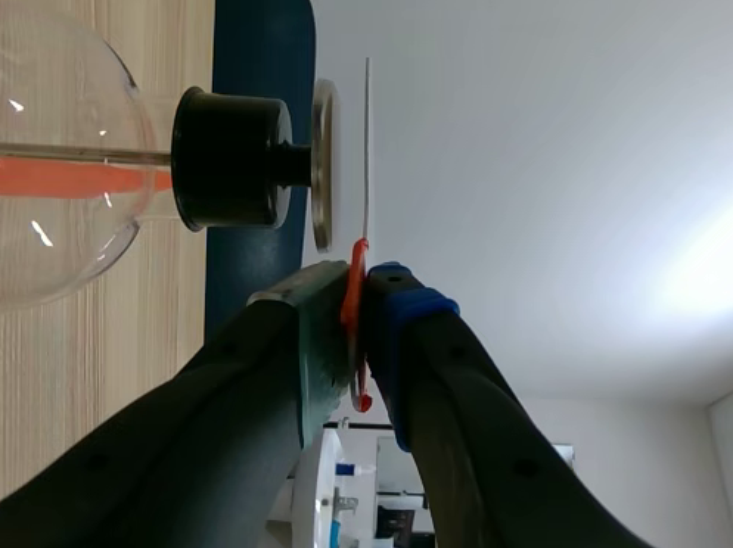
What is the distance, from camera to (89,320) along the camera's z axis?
0.342 metres

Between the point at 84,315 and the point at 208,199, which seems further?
the point at 84,315

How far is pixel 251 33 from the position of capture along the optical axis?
60.2 centimetres

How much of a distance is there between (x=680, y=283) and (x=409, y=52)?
1.109 meters

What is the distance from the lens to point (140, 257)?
408mm

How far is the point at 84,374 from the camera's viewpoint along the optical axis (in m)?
0.340

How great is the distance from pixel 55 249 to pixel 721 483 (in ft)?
9.180

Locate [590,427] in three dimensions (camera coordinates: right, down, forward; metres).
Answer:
(0.975, 0.672, 2.442)

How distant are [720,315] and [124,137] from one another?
1.989 meters

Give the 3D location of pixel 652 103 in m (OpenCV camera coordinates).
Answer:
(0.555, -0.332, 1.069)

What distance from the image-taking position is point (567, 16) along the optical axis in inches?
36.63

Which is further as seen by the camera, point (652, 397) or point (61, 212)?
point (652, 397)

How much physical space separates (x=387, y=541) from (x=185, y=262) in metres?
2.247

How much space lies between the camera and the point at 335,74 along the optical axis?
42.38 inches

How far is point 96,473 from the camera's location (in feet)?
0.210

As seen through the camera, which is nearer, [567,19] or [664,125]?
[567,19]

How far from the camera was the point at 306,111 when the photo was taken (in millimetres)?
663
